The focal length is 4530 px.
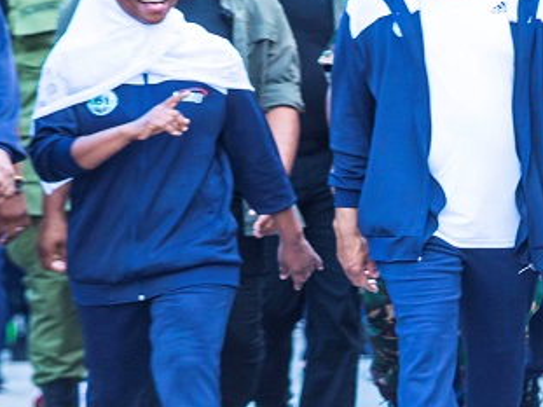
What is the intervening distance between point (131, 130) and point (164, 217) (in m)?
0.45

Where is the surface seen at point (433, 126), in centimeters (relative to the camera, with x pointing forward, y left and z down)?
(1462, -52, -25)

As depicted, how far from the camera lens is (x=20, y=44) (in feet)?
60.3

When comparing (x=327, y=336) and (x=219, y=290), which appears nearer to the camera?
(x=219, y=290)

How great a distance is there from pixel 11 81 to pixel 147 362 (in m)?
1.04

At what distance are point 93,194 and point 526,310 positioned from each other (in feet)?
4.85

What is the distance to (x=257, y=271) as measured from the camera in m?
17.2

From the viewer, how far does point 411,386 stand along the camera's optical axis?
14387 mm

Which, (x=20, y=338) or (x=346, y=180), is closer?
(x=346, y=180)

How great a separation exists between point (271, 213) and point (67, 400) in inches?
134

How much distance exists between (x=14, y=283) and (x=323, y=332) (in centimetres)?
827

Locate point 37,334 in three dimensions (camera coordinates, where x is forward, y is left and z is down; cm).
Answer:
(1828, 94, 53)

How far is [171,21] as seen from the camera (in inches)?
586

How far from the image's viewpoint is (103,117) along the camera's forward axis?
14.7m

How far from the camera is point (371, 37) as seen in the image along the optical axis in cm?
1469

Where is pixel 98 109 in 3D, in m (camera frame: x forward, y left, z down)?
(14.74, 0.56, -0.31)

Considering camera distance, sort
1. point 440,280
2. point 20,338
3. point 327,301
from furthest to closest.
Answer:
point 20,338 → point 327,301 → point 440,280

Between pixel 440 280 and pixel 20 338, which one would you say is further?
pixel 20 338

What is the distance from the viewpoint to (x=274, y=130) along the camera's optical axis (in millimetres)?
16948

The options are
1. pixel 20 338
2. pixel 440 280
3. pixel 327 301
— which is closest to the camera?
pixel 440 280

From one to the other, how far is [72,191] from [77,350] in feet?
10.4

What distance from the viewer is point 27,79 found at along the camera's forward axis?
60.1 feet

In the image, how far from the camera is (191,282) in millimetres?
14665
